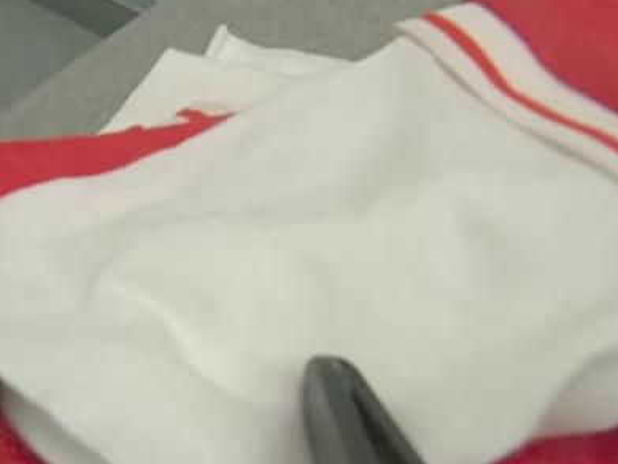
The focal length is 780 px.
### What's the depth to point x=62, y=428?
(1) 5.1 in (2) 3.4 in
2

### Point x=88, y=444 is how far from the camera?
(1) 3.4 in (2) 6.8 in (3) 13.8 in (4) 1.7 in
1

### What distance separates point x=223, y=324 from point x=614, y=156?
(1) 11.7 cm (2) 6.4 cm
2

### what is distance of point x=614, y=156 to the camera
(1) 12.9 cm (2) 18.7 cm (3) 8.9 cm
1

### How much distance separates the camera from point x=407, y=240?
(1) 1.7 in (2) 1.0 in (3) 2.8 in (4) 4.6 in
4

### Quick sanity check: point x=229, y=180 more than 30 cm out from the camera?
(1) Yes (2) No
2

